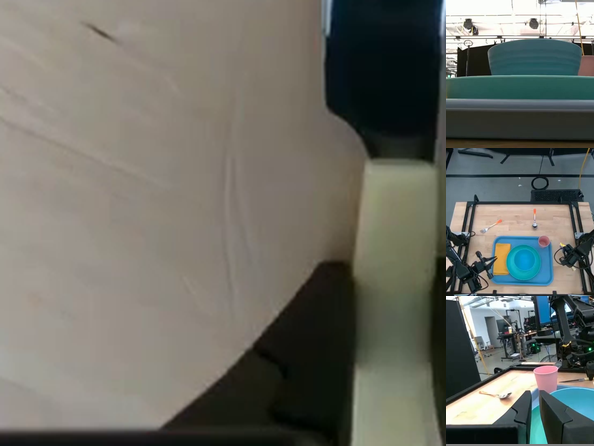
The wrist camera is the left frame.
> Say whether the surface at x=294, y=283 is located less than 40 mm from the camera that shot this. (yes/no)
No.
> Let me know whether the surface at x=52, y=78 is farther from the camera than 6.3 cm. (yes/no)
Yes.
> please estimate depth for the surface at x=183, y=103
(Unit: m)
0.099 m.
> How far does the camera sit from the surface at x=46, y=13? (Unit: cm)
9.6 cm.
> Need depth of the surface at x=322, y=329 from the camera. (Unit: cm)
7.9 cm.
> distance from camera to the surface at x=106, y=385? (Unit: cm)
12.4 cm.
